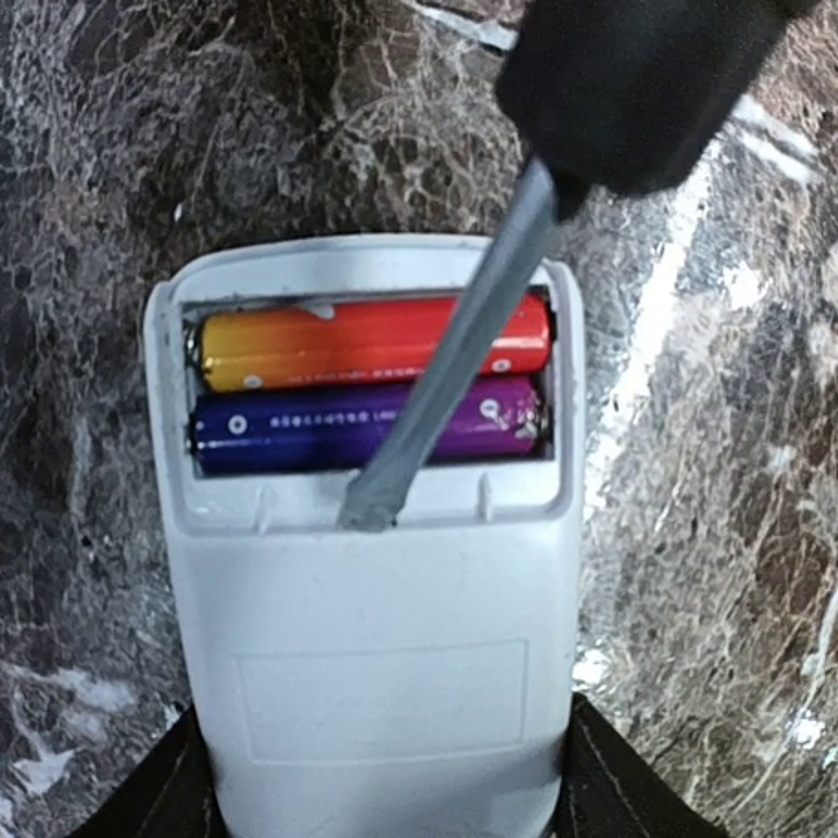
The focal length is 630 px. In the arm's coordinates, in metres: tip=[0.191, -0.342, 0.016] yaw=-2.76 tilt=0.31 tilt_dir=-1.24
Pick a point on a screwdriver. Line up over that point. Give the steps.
Screwdriver: pixel (633, 59)
Where the gripper would land: (391, 733)
Error right in the picture ~ 0.010 m
Error up in the picture ~ 0.077 m
Picture right, in the arm's axes = (cos(yaw), sin(yaw)) = (cos(-2.76), sin(-2.76)) = (-0.928, -0.372)
Picture up, in the arm's axes = (-sin(yaw), cos(yaw)) = (0.372, -0.928)
Move = error right * picture right + error up * picture up = 0.010 * (-0.928, -0.372) + 0.077 * (0.372, -0.928) = (0.019, -0.075) m
New position = tip + move = (0.191, -0.342) + (0.019, -0.075) = (0.210, -0.417) m
Distance to move = sqrt(0.019**2 + (-0.075)**2) = 0.077 m
Lined up before the move (within 0.02 m)? 0.077 >= 0.02, so no
